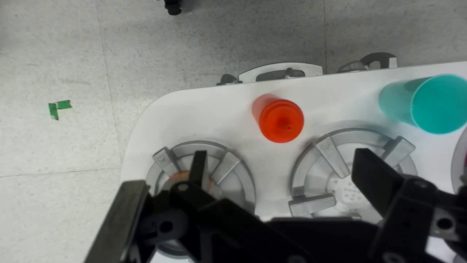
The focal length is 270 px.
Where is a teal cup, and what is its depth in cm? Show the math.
Position in the image: (424, 101)
Opposite edges: (422, 78), (422, 129)
Size in pixels = 129 - 78 = 51 px
Physical size ≈ 4.3 cm
Depth = focal length × physical size / size in pixels = 270 × 4.3 / 51 = 22.8 cm
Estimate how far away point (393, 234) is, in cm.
7.4
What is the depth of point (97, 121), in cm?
81.7
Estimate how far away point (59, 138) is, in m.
0.838
